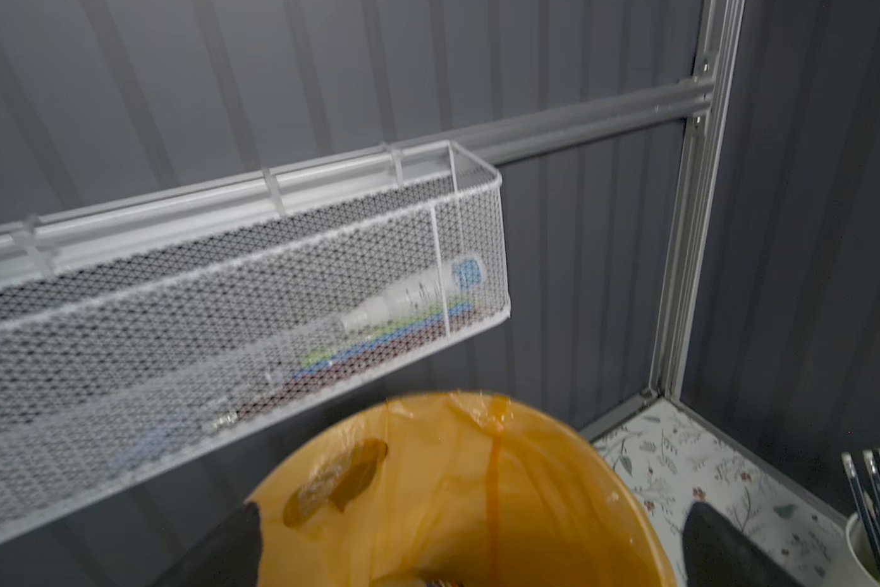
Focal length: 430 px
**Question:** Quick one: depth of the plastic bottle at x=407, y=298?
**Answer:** ~32.9cm.

